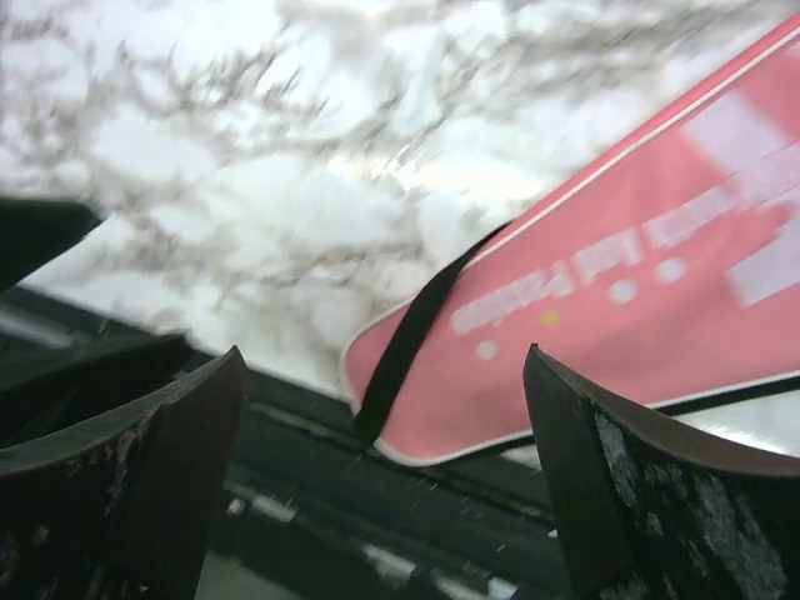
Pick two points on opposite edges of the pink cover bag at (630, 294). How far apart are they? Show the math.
True size ≈ 13.3 cm
Endpoints: (555, 190), (703, 395)
Apparent size = √((703 − 555)² + (395 − 190)²) = 253 px
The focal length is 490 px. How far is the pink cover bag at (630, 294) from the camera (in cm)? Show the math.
Depth = focal length × true size ÷ apparent size = 490 × 13.3 ÷ 253 = 25.8 cm
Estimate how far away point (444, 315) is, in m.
0.288
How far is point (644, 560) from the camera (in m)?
0.078
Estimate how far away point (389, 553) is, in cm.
34.1
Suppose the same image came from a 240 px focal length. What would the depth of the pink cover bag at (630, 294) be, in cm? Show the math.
Depth = focal length × true size ÷ apparent size = 240 × 13.3 ÷ 253 = 12.6 cm
